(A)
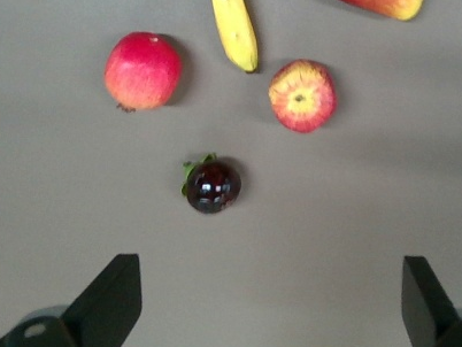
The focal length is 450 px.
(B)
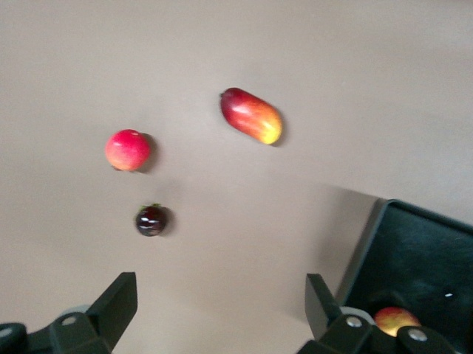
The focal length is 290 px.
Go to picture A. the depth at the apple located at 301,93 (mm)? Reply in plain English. Roughly 435 mm from the viewpoint.
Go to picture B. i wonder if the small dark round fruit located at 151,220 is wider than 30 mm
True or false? True
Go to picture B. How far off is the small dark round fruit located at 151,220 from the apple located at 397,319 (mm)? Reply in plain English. Around 436 mm, point to point.
